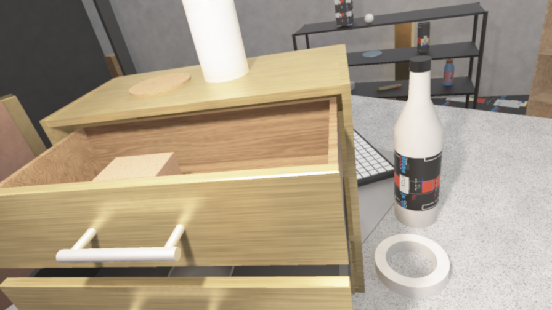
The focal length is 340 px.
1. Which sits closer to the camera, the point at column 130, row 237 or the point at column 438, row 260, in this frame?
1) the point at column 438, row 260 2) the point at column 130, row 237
2
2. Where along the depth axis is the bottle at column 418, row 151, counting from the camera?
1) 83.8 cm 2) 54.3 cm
2
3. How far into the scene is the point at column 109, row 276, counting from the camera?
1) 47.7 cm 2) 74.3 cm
1
